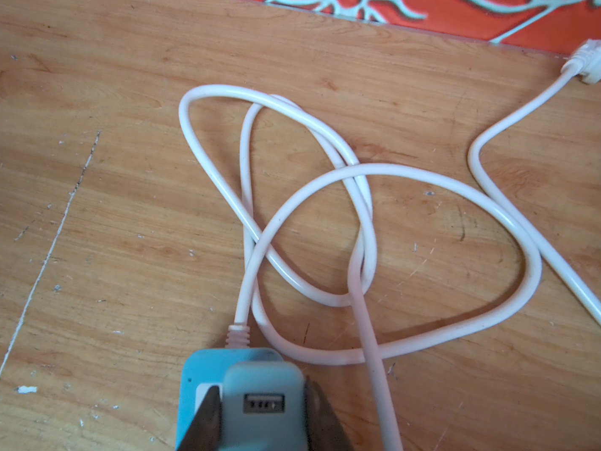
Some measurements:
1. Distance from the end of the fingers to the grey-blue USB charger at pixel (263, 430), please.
1.2 cm.
